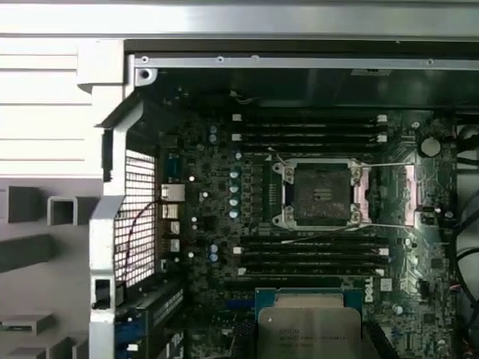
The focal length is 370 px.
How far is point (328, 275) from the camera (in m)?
0.387
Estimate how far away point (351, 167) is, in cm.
38.5
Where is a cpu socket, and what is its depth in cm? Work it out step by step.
Location: (324, 190)
Opposite edges: (282, 194), (365, 194)
Size in pixels = 365 - 282 = 83 px
Physical size ~ 8.5 cm
Distance from the camera = focal length * physical size / size in pixels = 370 * 8.5 / 83 = 37.9 cm
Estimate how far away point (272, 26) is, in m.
0.413
